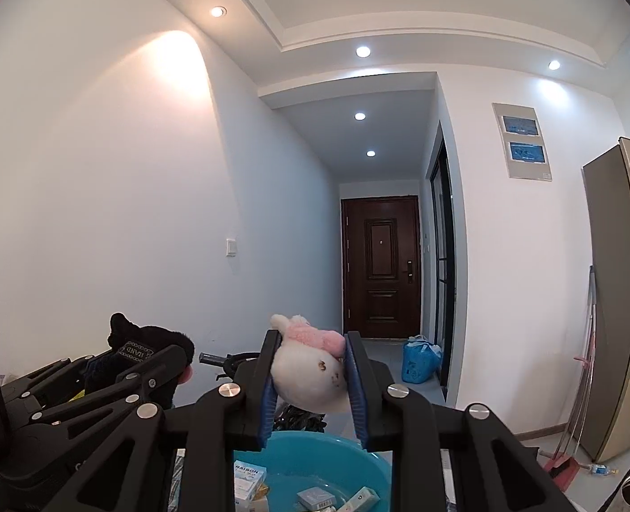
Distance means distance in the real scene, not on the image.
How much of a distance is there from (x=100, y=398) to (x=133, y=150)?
1028 millimetres

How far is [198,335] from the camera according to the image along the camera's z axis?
1163 millimetres

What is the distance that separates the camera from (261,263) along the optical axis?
1.795 m

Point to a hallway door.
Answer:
[382, 264]

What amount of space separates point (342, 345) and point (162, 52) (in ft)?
4.529

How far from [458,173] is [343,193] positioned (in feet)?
9.803

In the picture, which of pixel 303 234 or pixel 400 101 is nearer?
pixel 400 101

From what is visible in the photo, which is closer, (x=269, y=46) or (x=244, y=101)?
(x=269, y=46)

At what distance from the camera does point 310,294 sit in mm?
2751

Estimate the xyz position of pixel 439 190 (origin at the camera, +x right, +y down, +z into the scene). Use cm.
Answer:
(131.1, -69.5, 263.8)

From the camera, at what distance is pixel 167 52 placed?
864mm

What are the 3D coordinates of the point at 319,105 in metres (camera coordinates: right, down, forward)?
(0.038, -1.229, 2.016)

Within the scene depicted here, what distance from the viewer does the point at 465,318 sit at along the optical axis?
132.2 centimetres

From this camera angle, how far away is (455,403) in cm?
130.9

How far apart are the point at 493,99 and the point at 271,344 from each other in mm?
1913

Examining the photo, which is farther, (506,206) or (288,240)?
(288,240)

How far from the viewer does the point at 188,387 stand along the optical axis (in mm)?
1041

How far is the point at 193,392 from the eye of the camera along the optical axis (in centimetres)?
106.7

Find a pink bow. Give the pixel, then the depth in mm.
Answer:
(313, 335), 103 mm

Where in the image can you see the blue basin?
[369, 461]
